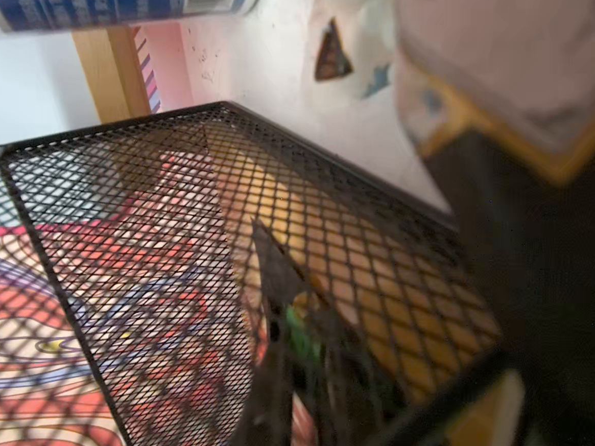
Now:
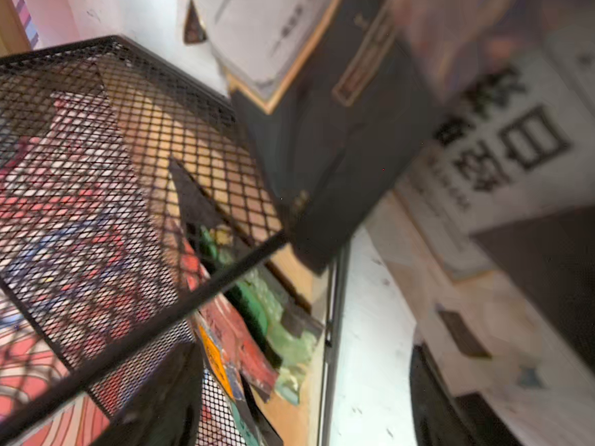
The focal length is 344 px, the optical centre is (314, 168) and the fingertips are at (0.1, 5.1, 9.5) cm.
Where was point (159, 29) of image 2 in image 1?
[270, 86]
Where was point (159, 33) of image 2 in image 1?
[270, 90]
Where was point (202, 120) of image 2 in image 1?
[307, 181]
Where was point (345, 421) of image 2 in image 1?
out of view
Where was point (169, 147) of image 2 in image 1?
[262, 207]
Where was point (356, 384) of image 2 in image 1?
out of view
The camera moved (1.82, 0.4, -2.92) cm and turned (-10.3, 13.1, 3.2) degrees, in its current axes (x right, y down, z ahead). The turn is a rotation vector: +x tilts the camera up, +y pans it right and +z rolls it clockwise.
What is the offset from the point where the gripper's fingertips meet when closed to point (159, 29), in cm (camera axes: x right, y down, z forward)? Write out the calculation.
Same point in image 1: (270, 86)
Lens distortion: small, but non-square pixels can throw off triangulation
Estimated depth ≈ 14.5 cm
Right of the camera ≈ -6.5 cm
Down from the camera ≈ -5.4 cm
Offset = (right, down, depth) − fingertips = (-6.5, -5.4, 14.5) − (0.1, 5.1, 9.5) = (-6.6, -10.5, 5.0) cm
Between the fingers? no
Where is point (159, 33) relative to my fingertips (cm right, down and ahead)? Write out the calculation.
Same point in image 1: (270, 90)
Lens distortion: small, but non-square pixels can throw off triangulation
Estimated depth ≈ 14.6 cm
Right of the camera ≈ -6.6 cm
Down from the camera ≈ -5.3 cm
Offset = (right, down, depth) − fingertips = (-6.6, -5.3, 14.6) − (0.1, 5.1, 9.5) = (-6.7, -10.4, 5.1) cm
Between the fingers? no
